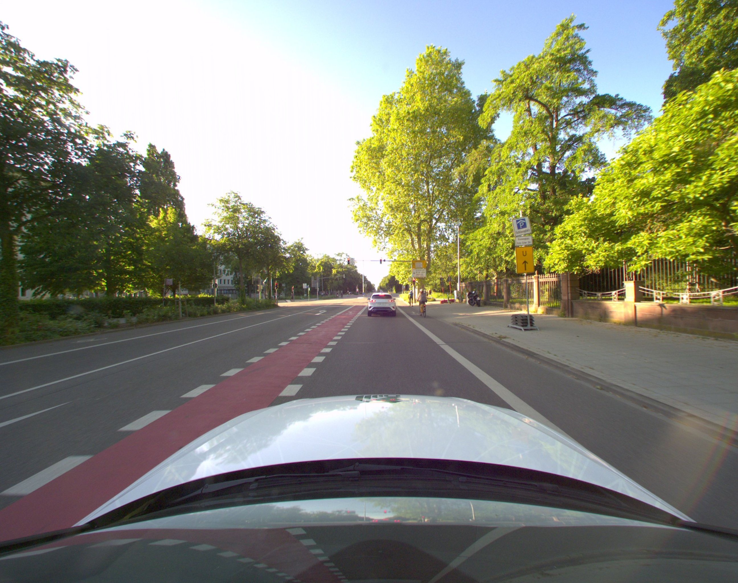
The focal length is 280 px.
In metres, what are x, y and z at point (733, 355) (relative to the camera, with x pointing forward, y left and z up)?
(5.20, -6.77, -1.23)

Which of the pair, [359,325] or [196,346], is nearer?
[196,346]

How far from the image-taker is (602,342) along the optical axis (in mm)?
6975

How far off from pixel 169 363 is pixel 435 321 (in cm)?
1125

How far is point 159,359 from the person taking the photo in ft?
21.9

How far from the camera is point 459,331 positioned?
1048 centimetres

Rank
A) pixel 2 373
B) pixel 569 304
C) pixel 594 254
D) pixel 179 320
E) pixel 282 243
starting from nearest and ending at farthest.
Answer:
pixel 2 373, pixel 594 254, pixel 569 304, pixel 179 320, pixel 282 243

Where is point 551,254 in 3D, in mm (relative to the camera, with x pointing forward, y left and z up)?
(10769, -6913, 1362)

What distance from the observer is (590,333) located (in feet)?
26.7

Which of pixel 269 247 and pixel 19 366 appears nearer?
pixel 19 366

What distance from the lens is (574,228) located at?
941 cm

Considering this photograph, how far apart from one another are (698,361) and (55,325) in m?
20.2

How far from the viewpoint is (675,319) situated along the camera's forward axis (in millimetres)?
7834

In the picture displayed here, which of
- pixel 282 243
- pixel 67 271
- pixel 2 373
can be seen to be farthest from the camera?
pixel 282 243

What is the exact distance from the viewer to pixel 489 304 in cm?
2141

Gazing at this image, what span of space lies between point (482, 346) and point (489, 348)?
20 cm

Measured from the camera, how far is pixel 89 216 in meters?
11.7

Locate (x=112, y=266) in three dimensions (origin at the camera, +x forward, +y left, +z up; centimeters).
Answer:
(2140, 2026, 182)

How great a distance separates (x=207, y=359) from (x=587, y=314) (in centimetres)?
1342

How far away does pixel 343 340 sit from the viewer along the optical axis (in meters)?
8.83

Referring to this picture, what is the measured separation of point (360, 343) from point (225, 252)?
2302 centimetres

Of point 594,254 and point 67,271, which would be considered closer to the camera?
point 594,254

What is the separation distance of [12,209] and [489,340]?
15828 millimetres
